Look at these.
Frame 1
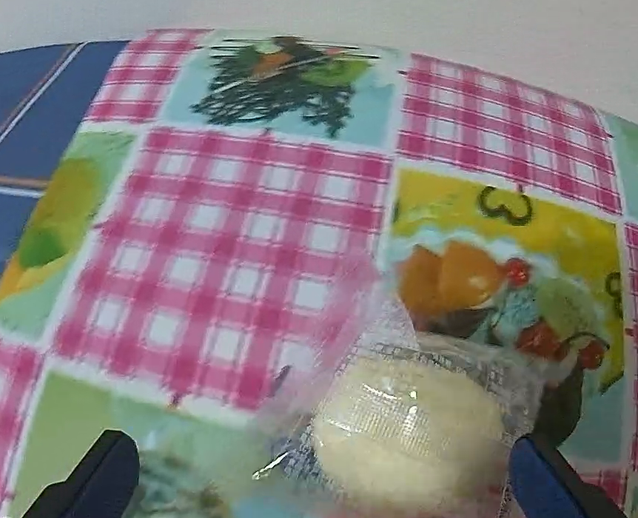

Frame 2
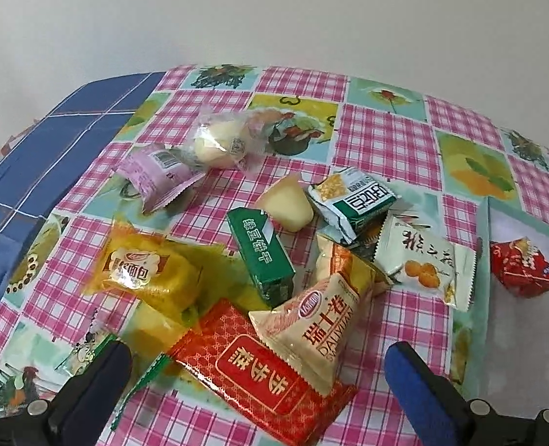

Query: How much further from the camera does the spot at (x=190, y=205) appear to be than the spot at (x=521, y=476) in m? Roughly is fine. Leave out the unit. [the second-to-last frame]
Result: 0.10
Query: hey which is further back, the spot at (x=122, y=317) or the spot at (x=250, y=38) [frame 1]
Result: spot at (x=250, y=38)
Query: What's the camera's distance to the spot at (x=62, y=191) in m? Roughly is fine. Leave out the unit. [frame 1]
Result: 0.21
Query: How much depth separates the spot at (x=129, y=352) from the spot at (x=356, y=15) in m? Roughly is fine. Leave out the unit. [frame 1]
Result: 0.08
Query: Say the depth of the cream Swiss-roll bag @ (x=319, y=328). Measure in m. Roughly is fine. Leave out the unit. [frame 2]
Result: 0.16
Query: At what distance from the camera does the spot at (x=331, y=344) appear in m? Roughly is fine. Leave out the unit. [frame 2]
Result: 0.16
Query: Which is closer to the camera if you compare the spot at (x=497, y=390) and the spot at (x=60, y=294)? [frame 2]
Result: spot at (x=497, y=390)
